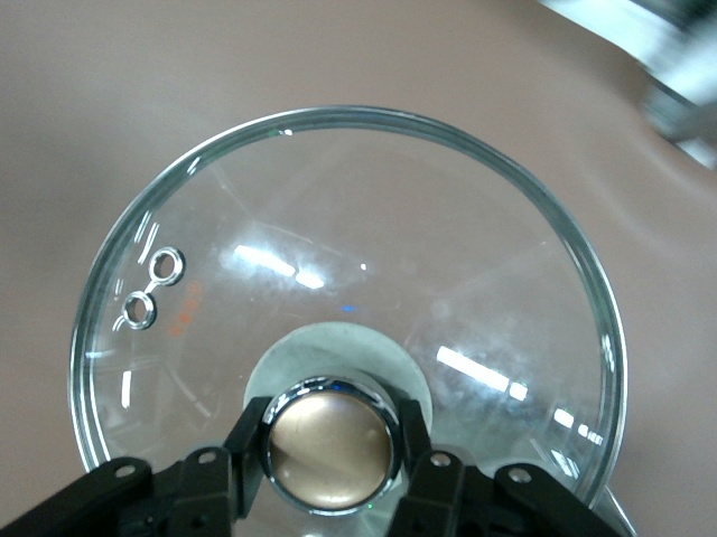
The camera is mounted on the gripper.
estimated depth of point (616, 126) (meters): 0.465
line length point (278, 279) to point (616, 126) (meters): 0.436
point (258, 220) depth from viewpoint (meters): 0.206
